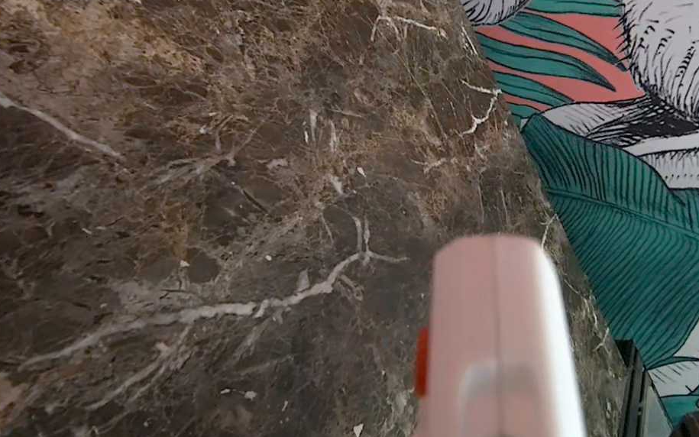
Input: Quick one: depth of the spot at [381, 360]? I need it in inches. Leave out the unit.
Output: 13.2
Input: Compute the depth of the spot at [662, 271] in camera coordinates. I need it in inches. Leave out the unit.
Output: 26.1
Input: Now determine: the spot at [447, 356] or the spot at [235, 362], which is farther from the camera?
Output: spot at [235, 362]
